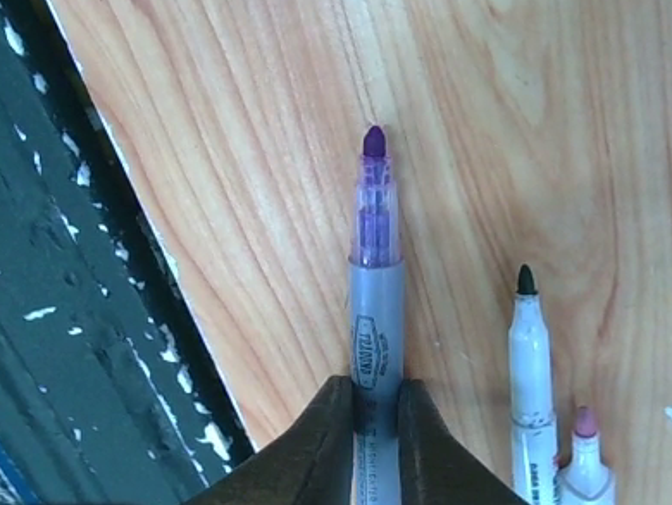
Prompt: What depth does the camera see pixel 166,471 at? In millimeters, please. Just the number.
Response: 175

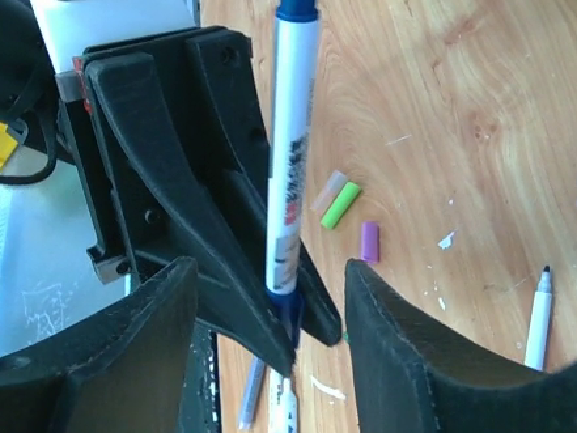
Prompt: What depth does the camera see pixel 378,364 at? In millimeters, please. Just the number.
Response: 98

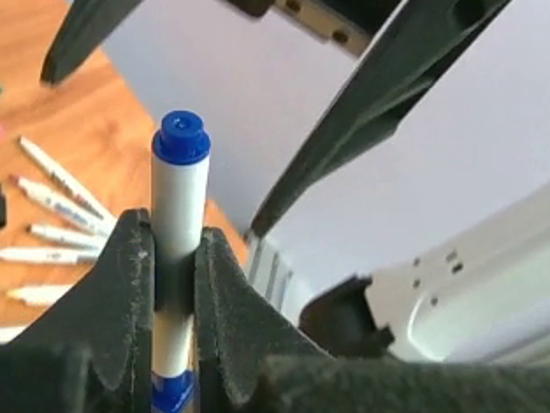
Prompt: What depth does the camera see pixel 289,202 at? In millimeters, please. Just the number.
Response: 191

